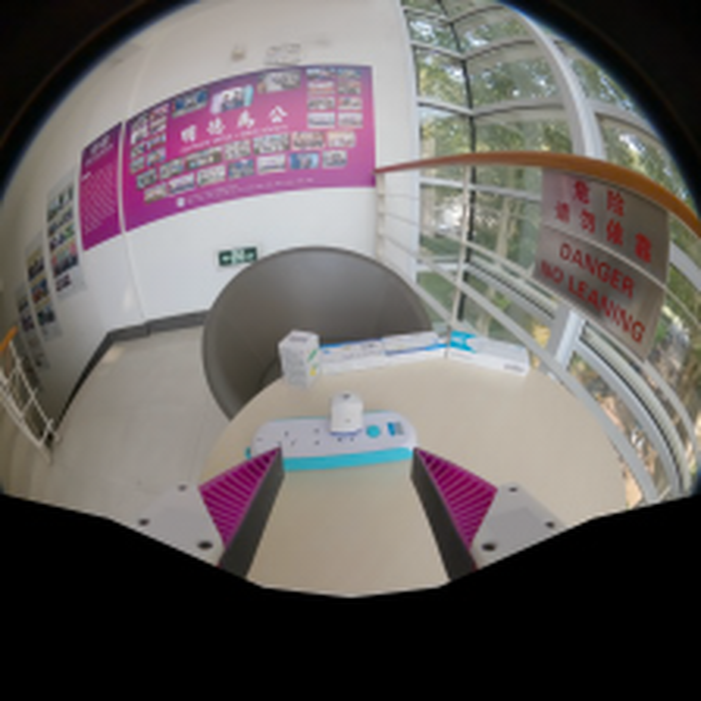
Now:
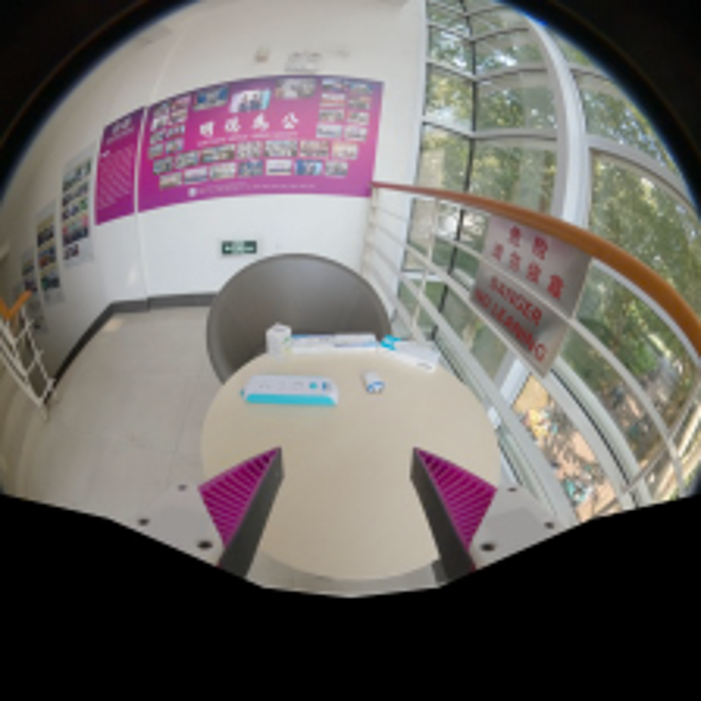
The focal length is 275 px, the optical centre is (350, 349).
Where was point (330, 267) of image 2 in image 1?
[347, 258]
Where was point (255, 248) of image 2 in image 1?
[255, 255]
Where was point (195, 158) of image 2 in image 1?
[180, 166]
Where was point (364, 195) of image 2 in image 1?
[368, 184]
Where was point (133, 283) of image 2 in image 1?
[129, 307]
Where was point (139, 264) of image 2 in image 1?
[132, 287]
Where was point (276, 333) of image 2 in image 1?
[295, 344]
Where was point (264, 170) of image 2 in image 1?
[255, 169]
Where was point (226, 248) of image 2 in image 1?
[224, 258]
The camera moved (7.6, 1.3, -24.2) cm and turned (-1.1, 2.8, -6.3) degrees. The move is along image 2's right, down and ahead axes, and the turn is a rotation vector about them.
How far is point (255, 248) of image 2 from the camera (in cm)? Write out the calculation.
Match in image 1: (255, 255)
Lens distortion: too large to triangulate
Estimated depth ≈ 224.5 cm
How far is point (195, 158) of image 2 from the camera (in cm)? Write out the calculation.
Match in image 1: (180, 166)
Lens distortion: too large to triangulate
Estimated depth ≈ 159.6 cm
